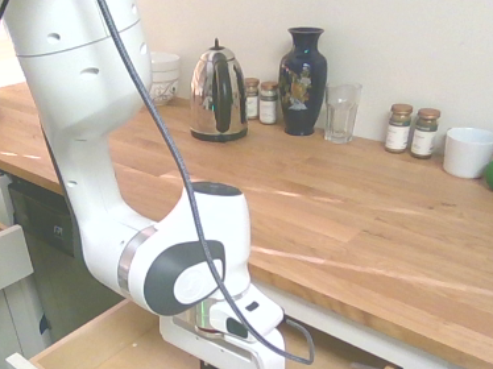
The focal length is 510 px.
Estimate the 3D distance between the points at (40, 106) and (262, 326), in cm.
34.4
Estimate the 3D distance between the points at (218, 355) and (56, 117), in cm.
37.5
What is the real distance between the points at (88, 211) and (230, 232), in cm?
16.3
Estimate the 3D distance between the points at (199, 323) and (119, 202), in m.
0.180
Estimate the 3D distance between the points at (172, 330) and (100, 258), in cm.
19.6
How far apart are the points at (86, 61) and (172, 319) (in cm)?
41.2
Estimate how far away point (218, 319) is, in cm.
63.0
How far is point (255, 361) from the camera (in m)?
0.640
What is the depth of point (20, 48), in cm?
40.6
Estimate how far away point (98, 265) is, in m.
0.589
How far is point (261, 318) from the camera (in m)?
0.626
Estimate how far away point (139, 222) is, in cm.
59.3
